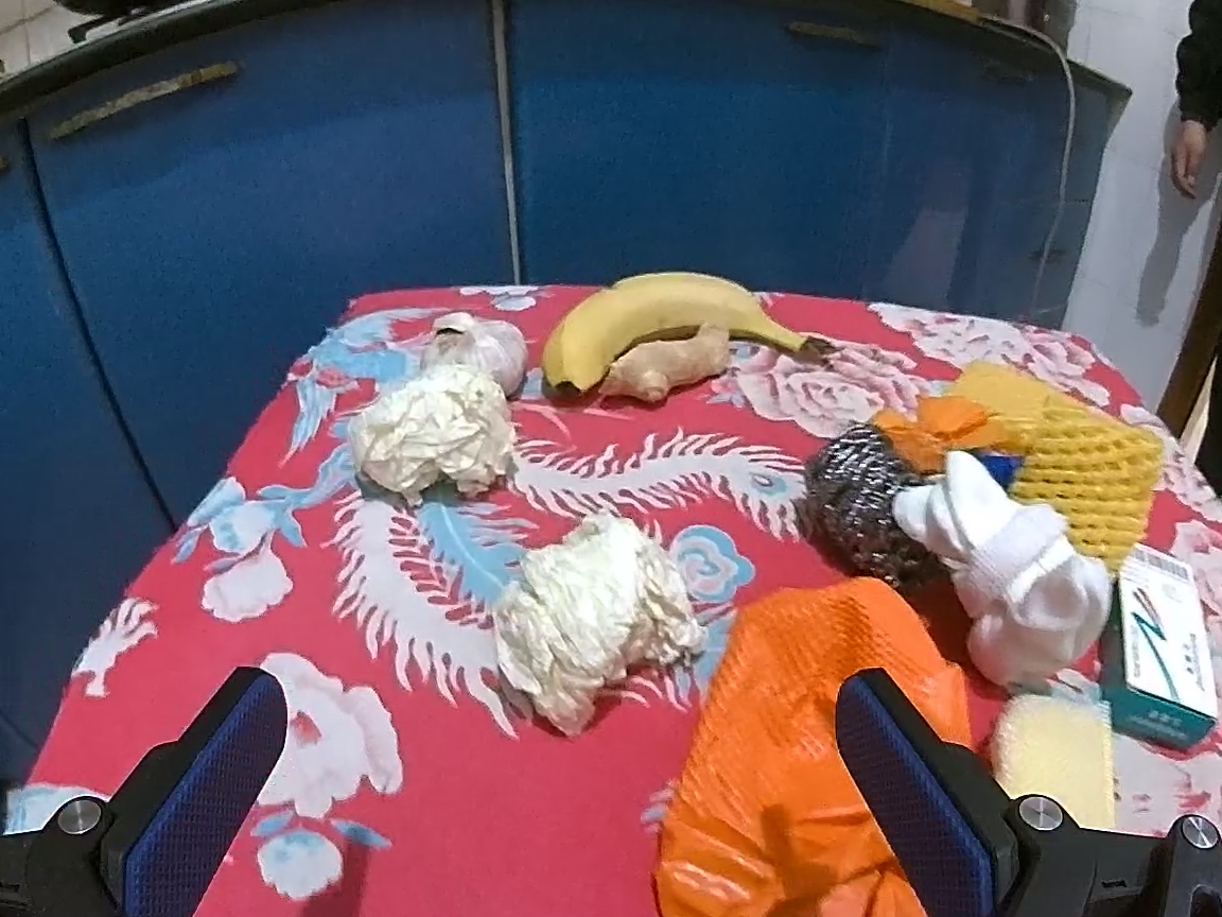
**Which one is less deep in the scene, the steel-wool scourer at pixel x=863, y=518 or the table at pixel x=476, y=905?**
The table, it seems.

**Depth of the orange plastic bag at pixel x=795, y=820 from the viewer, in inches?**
5.8 in, roughly.

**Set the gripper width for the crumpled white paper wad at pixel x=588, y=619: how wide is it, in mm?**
Roughly 62 mm.

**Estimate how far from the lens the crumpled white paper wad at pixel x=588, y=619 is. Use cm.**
It's roughly 17.4 cm from the lens.

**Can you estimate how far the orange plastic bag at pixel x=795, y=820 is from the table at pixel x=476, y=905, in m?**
My estimate is 0.086 m.

